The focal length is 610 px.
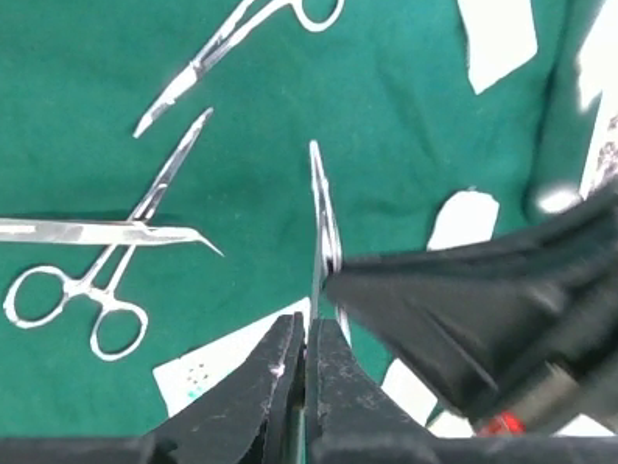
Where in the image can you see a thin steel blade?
[319, 212]

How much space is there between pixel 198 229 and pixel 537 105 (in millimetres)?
249

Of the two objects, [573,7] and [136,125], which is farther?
[573,7]

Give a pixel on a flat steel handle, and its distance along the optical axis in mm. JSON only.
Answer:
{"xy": [49, 232], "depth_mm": 259}

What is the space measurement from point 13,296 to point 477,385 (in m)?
0.196

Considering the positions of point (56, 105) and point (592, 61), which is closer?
point (56, 105)

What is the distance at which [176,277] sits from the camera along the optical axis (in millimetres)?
299

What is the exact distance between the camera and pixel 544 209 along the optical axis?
41.1 centimetres

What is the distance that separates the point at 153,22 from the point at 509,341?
7.63 inches

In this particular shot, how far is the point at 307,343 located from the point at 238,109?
0.601 feet

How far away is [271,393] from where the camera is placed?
9.4 cm

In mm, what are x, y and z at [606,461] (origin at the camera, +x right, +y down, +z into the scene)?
(16, 12, 31)

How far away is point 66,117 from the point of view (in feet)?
0.829

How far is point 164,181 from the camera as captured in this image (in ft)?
0.924

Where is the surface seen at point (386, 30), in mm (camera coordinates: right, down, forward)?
(41, -106, 325)

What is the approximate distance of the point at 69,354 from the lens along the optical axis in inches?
11.00

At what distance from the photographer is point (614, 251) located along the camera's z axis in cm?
18.9

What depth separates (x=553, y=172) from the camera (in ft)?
1.326

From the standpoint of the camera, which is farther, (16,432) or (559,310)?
(16,432)
